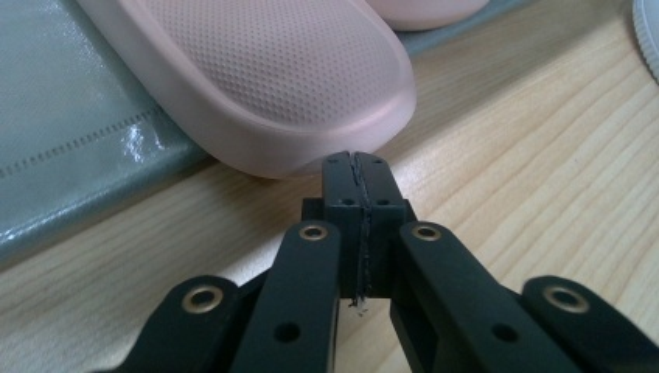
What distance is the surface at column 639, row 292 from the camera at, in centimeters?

14.3 centimeters

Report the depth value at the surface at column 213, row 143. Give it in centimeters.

11.3 centimeters

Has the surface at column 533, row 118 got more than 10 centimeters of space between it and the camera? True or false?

true

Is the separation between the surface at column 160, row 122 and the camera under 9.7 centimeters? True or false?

false

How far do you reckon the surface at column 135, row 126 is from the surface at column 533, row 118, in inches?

7.5 inches

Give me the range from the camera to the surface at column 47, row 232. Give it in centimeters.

10.8 centimeters

